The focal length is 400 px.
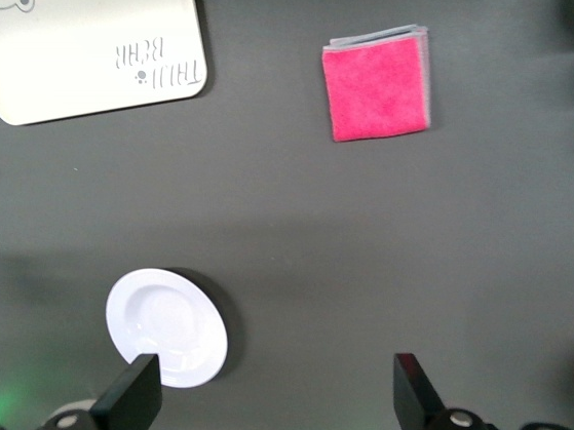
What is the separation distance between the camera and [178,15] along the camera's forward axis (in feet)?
1.79

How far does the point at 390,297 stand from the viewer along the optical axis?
567mm

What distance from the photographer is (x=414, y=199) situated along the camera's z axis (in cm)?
52.4

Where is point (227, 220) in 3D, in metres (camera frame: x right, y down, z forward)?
(-0.090, 0.008, 0.607)

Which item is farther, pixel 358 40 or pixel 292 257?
pixel 292 257

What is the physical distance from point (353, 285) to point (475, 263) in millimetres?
170

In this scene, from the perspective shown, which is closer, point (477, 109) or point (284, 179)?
point (477, 109)

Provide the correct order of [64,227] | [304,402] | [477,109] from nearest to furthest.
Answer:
1. [477,109]
2. [304,402]
3. [64,227]

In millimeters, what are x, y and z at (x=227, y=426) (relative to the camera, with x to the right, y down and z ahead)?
(-109, 388, 715)

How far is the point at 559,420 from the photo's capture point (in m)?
0.54

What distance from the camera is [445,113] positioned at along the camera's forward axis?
488mm

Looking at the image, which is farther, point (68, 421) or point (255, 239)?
point (255, 239)

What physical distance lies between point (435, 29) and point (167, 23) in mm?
351

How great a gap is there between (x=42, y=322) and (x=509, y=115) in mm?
869

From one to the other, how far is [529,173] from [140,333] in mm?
645

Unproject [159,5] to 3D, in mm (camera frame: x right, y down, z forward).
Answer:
(-173, -285, 549)

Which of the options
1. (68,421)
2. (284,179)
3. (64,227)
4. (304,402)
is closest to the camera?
(68,421)

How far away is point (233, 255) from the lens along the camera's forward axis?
0.62 meters

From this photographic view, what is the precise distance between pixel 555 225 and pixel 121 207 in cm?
62.9

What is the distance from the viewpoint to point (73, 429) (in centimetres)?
10.3

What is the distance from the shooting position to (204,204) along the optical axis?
0.61m

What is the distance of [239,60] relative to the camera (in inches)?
21.27

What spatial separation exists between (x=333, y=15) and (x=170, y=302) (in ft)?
1.61
